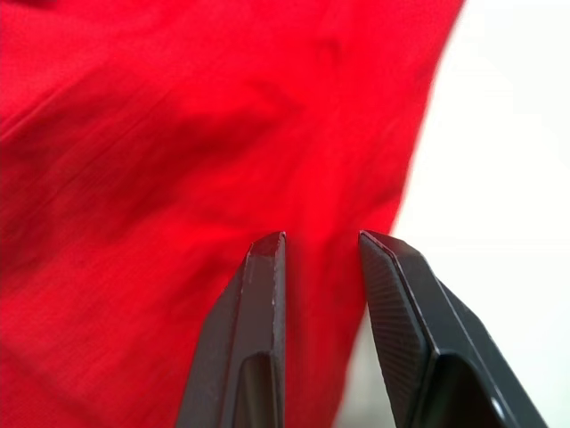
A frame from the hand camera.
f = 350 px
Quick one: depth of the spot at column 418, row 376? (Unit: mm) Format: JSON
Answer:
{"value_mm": 61}
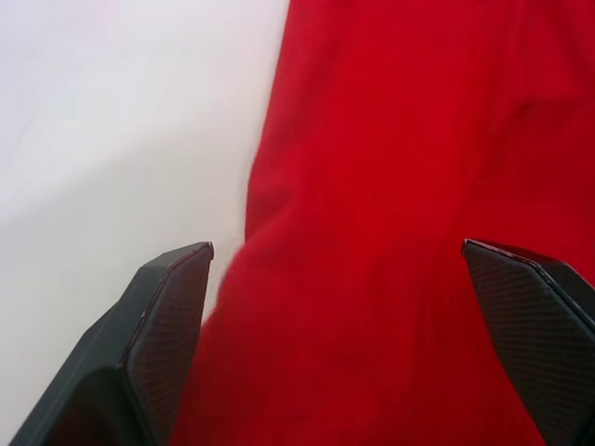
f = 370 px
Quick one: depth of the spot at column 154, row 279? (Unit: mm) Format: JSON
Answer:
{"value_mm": 70}
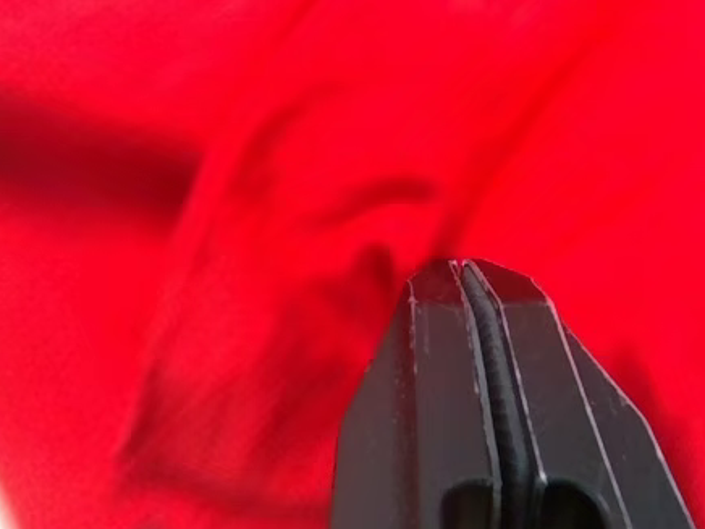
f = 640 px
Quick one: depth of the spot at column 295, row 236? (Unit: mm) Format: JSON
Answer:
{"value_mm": 92}
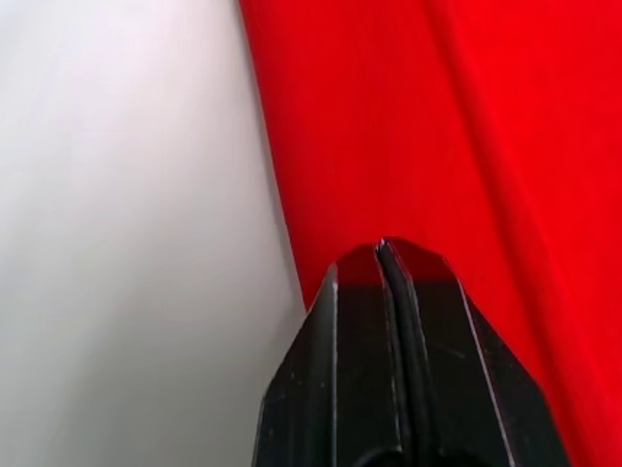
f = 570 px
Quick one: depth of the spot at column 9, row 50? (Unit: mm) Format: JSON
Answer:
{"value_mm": 132}
